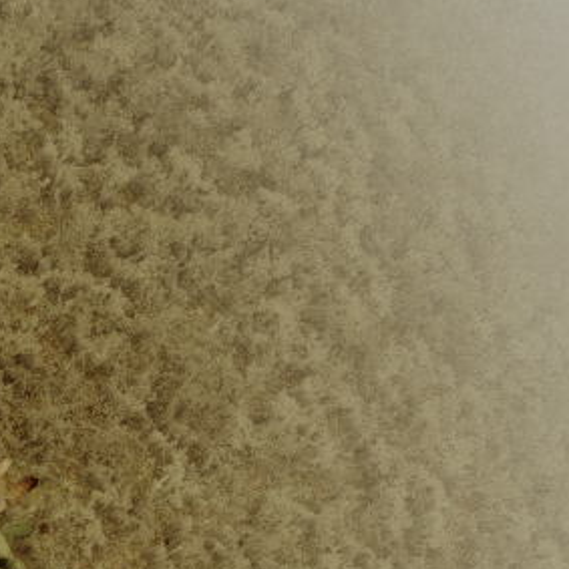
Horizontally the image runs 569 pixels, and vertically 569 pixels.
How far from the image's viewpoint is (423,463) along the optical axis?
8.04 metres

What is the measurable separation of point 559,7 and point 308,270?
25.0 m

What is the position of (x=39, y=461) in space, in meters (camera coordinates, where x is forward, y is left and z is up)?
(4.94, 2.02, -1.45)

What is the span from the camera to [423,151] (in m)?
13.2

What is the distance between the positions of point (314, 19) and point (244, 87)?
9.84 ft

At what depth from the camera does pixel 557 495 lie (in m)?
9.91

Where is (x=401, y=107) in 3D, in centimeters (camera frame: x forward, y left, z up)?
(1295, -206, 310)

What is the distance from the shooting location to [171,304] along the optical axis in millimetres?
6250

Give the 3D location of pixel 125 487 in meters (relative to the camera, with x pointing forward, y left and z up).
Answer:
(5.13, 1.35, -1.72)

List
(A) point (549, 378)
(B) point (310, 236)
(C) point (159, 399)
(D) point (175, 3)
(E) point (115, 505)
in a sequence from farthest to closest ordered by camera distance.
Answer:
1. (A) point (549, 378)
2. (D) point (175, 3)
3. (B) point (310, 236)
4. (C) point (159, 399)
5. (E) point (115, 505)

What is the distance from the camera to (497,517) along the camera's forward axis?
8.58 meters

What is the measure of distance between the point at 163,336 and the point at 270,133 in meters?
4.06

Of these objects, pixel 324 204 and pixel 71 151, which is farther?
pixel 324 204

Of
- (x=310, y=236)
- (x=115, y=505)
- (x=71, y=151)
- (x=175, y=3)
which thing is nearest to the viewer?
(x=115, y=505)

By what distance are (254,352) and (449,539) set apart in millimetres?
3336

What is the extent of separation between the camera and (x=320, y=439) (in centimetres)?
696

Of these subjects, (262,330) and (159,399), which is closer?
(159,399)

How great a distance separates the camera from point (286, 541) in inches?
249

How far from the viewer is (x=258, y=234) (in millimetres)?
7922

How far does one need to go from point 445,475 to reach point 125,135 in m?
5.74

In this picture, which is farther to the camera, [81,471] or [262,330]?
[262,330]

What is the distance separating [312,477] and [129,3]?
21.4ft

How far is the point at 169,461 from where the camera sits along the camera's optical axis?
568 centimetres
